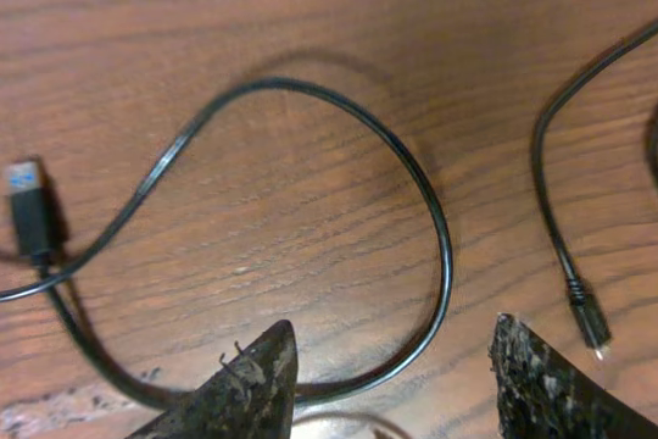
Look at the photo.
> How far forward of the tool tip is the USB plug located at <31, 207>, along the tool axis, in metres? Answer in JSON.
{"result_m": 0.084}
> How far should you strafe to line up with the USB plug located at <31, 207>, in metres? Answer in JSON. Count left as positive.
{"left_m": 0.155}
